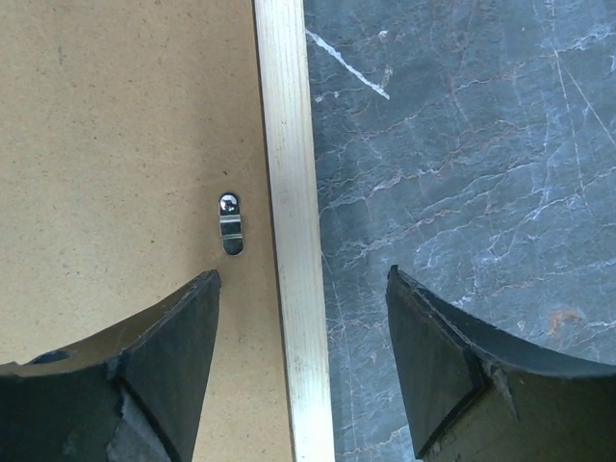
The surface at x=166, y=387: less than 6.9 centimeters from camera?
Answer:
nope
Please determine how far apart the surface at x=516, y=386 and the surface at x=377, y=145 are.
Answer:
roughly 12.3 centimeters
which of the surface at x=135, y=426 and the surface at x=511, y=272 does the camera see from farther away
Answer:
the surface at x=511, y=272
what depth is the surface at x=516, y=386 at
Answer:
roughly 5.6 centimeters
